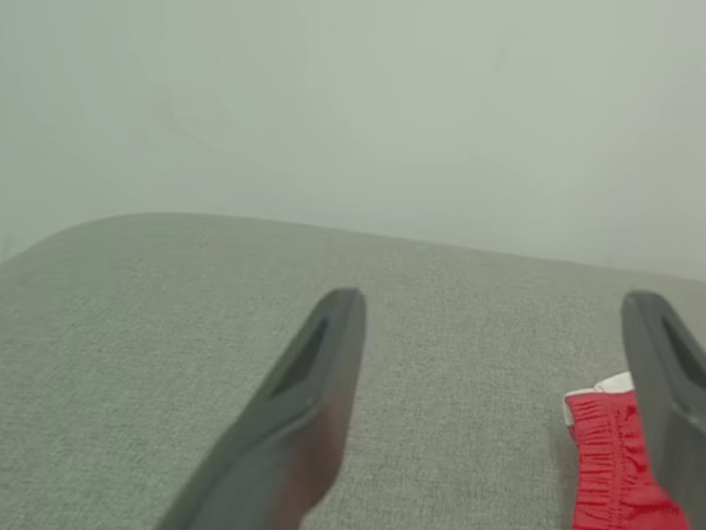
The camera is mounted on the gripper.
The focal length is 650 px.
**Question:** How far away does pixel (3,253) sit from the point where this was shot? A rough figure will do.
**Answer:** about 796 mm

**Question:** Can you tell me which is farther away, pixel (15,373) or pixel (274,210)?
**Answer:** pixel (274,210)

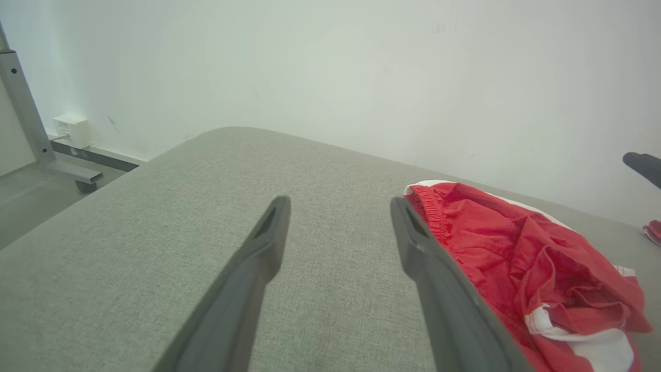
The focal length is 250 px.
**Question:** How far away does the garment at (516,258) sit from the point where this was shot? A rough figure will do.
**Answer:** about 247 mm

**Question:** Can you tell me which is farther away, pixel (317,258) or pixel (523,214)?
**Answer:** pixel (523,214)

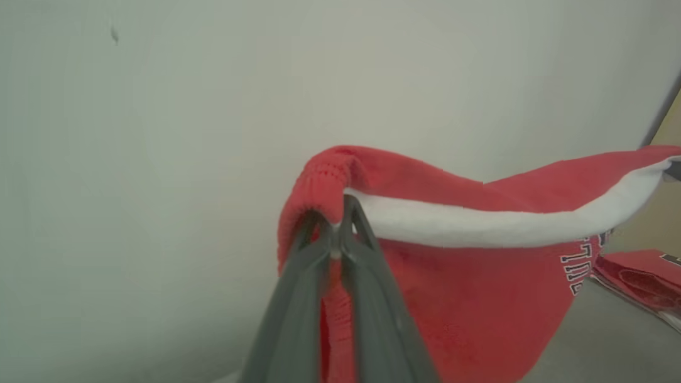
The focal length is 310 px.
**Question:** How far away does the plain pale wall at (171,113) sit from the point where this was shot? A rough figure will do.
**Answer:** about 249 mm

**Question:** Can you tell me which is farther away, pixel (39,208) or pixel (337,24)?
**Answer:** pixel (337,24)

